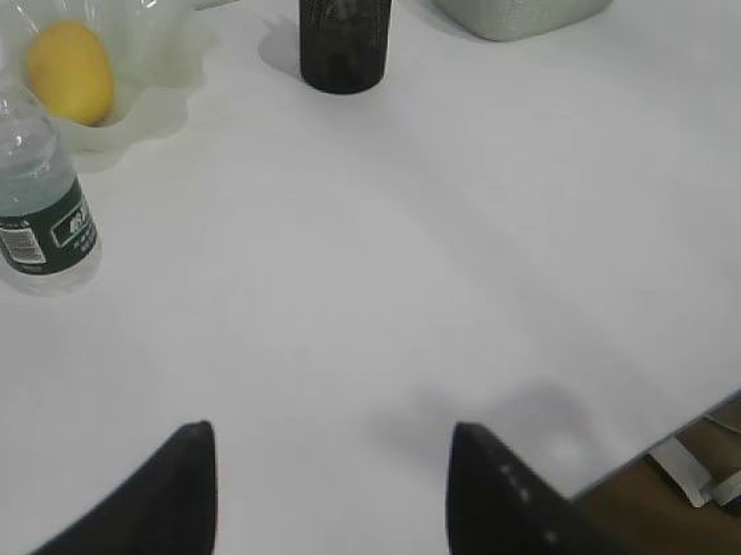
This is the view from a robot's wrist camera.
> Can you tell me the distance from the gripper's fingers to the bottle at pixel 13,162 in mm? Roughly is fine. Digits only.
312
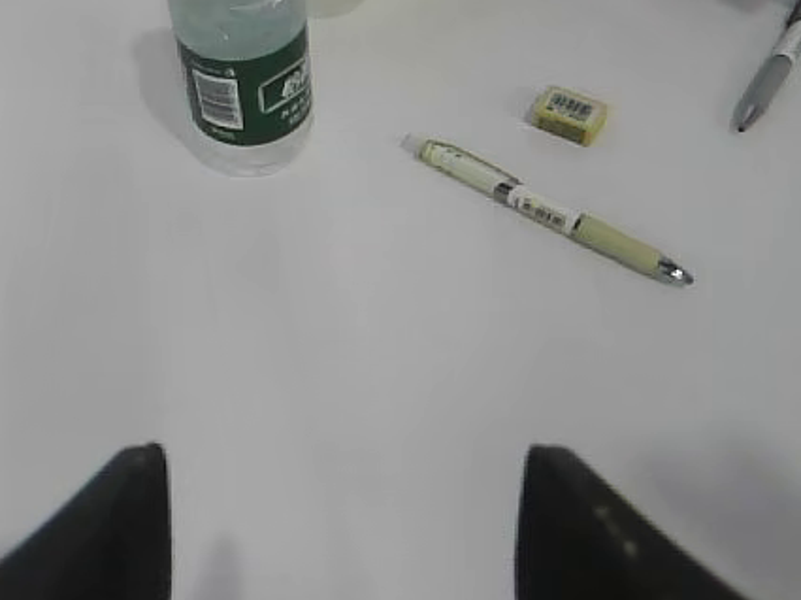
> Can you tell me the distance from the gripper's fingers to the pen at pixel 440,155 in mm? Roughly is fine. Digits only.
345
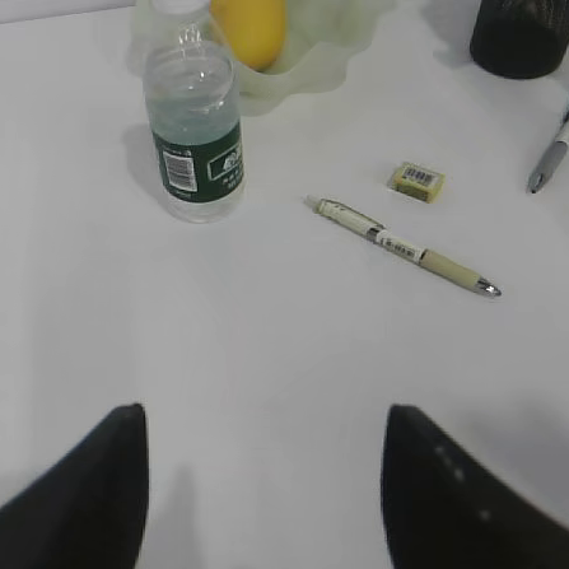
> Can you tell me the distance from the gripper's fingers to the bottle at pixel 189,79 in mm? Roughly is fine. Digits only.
291
